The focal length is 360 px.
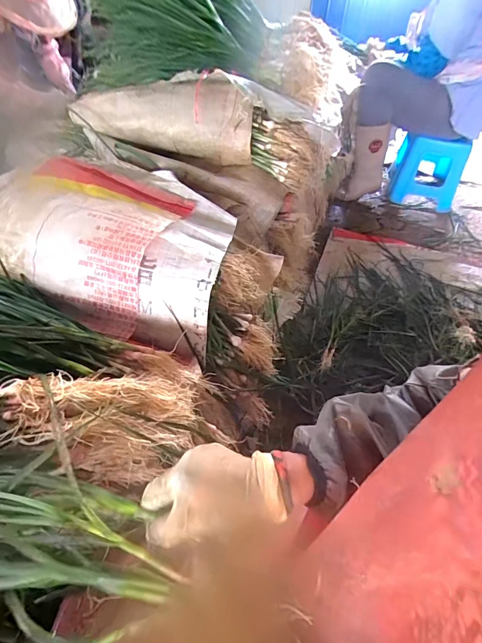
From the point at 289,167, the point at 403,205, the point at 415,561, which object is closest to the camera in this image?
the point at 415,561

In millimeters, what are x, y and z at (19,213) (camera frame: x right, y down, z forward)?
(-369, -180, 602)

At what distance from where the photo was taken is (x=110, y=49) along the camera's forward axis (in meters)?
0.863

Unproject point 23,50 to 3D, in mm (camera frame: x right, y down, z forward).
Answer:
(-895, -1111, 1486)

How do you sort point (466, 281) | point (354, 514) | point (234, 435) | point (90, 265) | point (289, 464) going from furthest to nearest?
1. point (466, 281)
2. point (234, 435)
3. point (90, 265)
4. point (289, 464)
5. point (354, 514)

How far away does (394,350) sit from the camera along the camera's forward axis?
0.977 meters

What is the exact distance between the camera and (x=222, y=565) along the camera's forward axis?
297 millimetres

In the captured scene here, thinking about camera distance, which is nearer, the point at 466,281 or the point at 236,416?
the point at 236,416

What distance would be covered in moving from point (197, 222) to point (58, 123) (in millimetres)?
1227

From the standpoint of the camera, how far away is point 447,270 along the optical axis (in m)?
1.369

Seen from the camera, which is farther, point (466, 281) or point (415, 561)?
point (466, 281)

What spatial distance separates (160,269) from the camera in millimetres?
569

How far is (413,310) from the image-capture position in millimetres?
1121

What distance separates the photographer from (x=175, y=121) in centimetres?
84.1

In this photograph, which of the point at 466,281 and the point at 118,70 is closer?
the point at 118,70

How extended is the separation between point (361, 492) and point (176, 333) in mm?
417

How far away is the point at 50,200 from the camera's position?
0.619 meters

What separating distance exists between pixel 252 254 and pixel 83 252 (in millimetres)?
323

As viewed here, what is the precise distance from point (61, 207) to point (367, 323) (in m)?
0.838

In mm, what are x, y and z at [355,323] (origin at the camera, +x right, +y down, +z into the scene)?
(335, 5, 1060)

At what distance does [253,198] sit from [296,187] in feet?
0.482

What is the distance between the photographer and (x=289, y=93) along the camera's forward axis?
87.2 cm

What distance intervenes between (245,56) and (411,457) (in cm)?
101.0
